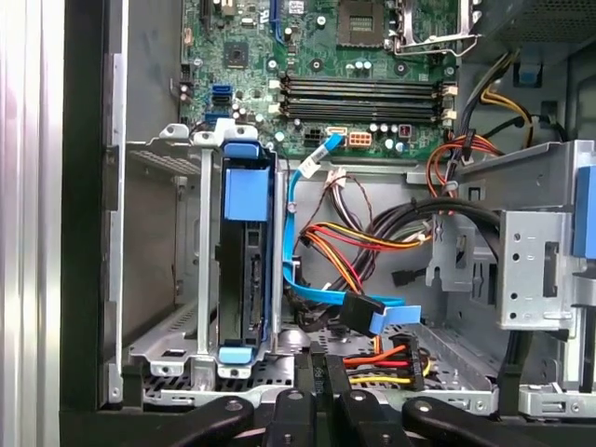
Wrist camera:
### I'd like to know the distance between the spot at (457, 121) and the spot at (425, 244).
[A] 12 centimeters
[B] 7 centimeters
[A]

### I'd like to know the distance between the spot at (204, 41) and the spot at (366, 235).
[A] 13 centimeters
[B] 23 centimeters
[C] 40 centimeters
[D] 72 centimeters
[B]

### I'd like to know the distance between the spot at (70, 348) and the spot at (291, 311).
[A] 37 centimeters
[B] 17 centimeters
[B]

### Depth of the spot at (70, 348) from the viewer?
[A] 33 centimeters
[B] 18 centimeters
[B]

### More than 20 centimeters between the camera and the spot at (457, 121)?
[A] No
[B] Yes
[B]

### Quick one: the spot at (366, 235) nearer the lens than the spot at (425, 244)?
[A] Yes
[B] No
[A]

